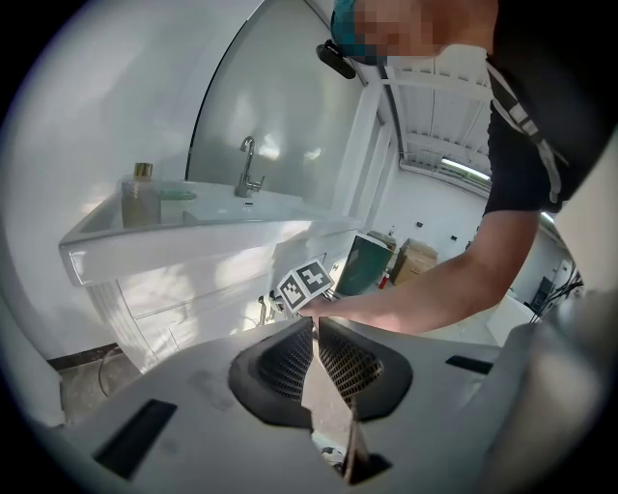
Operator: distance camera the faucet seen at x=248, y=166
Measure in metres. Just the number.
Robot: 0.564
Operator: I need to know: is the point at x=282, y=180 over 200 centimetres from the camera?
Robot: No.
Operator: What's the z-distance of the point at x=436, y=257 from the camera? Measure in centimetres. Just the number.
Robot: 185.7
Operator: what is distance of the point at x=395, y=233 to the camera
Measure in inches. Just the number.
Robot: 159.1
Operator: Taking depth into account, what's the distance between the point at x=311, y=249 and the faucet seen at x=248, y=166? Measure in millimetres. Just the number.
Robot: 462
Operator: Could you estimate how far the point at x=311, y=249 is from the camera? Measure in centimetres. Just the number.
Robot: 46.5
